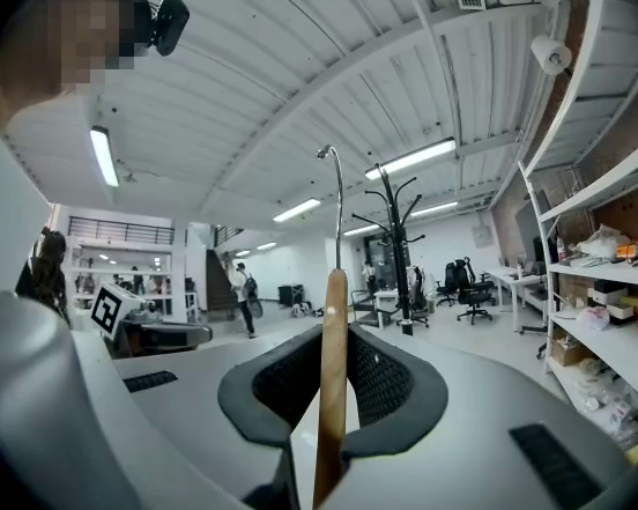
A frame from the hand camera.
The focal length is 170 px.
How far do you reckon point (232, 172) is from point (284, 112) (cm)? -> ~121.0cm.
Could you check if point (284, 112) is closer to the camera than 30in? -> No.
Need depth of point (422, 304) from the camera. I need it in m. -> ~2.953m.
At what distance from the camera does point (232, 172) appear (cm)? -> ~219.3cm.
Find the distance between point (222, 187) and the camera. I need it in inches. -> ~103.3in.
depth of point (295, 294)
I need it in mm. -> ~5652mm.
